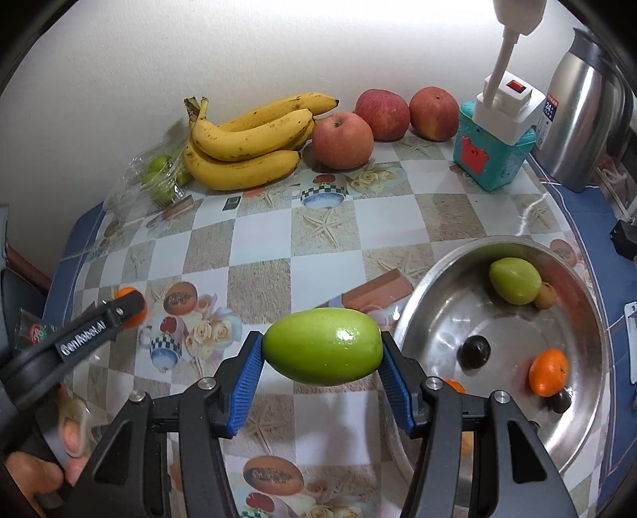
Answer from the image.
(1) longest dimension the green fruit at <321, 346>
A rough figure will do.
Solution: roughly 0.05 m
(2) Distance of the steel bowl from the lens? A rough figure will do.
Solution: roughly 0.18 m
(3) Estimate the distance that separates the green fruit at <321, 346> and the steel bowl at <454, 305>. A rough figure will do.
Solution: roughly 0.14 m
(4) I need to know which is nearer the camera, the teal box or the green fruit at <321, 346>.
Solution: the green fruit
